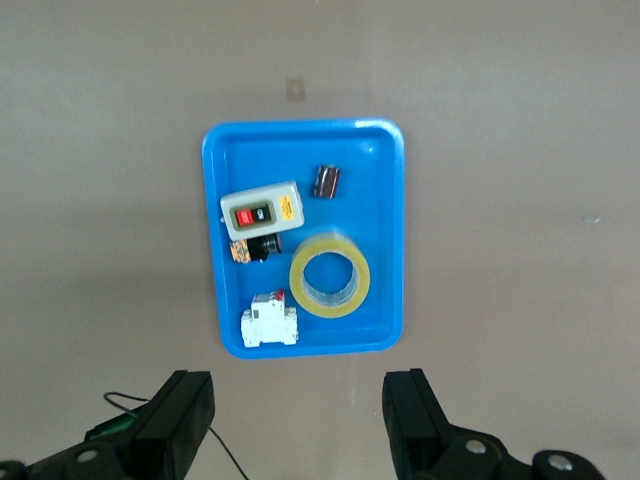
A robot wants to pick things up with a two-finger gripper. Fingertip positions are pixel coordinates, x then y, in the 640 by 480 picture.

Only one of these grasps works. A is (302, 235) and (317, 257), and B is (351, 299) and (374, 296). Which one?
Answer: A

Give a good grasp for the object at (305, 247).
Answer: [[284, 282], [311, 276]]

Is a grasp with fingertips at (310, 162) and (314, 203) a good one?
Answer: No

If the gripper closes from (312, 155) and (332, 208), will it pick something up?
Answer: Yes

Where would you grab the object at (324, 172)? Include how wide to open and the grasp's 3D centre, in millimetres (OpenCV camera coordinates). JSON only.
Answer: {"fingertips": [[308, 177], [343, 185]], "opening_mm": 50, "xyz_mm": [5, -88, 537]}

